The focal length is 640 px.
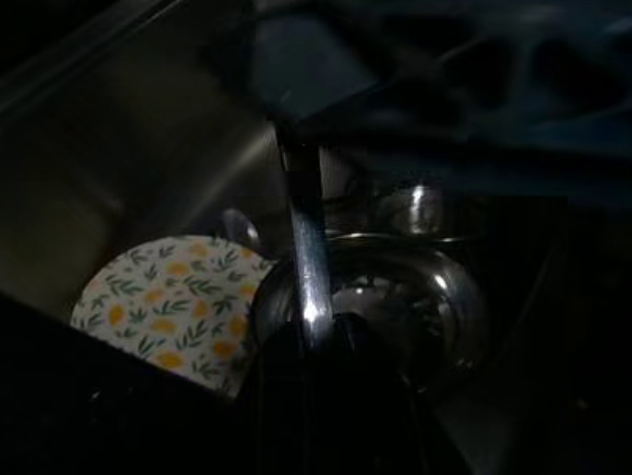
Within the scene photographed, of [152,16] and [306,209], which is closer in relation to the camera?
[306,209]

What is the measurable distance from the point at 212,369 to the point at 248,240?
0.456 feet

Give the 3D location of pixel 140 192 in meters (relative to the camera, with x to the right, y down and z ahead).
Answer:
(-0.156, -0.041, 0.558)

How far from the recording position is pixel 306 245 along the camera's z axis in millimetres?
98

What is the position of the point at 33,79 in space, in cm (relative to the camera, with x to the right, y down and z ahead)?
(-20.1, -11.3, 44.7)

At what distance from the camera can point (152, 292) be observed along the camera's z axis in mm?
515

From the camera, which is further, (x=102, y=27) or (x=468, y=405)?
(x=102, y=27)

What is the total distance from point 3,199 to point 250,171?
271 mm

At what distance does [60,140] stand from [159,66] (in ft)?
0.403

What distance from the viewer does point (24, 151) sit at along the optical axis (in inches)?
17.15

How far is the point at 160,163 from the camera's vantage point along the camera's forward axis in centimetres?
57.6

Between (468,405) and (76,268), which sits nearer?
(468,405)

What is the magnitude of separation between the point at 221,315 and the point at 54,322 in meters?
0.260

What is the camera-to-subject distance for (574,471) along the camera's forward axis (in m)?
0.189

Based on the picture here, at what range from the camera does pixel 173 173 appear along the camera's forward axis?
59.3 cm

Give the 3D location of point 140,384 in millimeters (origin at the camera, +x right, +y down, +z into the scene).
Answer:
(-63, 53, 223)

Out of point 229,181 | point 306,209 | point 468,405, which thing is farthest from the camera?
point 229,181

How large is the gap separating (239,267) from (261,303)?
0.352ft

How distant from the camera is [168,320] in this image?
0.498m

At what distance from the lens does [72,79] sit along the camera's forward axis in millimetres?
474

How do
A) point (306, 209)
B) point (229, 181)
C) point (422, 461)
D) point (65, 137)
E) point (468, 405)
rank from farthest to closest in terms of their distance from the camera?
point (229, 181)
point (65, 137)
point (468, 405)
point (306, 209)
point (422, 461)

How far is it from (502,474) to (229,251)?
1.262 ft

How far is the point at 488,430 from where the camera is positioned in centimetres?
21.3
